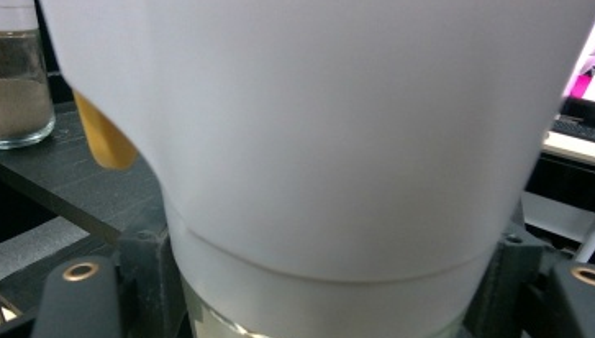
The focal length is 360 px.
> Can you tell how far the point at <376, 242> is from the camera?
Approx. 5 cm
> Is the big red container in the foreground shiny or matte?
The big container in the foreground is white, not red, and it looks mostly matte.
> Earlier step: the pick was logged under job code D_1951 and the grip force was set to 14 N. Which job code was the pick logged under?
D_1951
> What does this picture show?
A large white container fills the view in front of a dark gripper, with a clear glass vessel on a dark surface and a rounded yellow-orange object behind it.
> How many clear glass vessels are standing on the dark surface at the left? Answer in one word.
One
